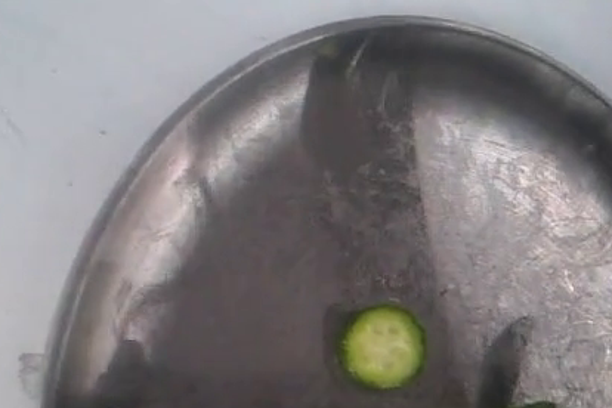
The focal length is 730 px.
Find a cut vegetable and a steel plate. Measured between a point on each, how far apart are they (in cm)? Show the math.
Cut vegetable: pixel (383, 340), depth ≈ 19.5 cm
Steel plate: pixel (419, 163), depth ≈ 23.1 cm
Gap in the image plane ≈ 5.6 cm
Depth gap = 23.1 - 19.5 = 3.6 cm
Distance = √(gap in the image plane² + depth gap²) = √(5.6² + 3.6²) = 6.7 cm
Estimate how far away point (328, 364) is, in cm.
20.2
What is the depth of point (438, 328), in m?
0.221
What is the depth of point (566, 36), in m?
0.284
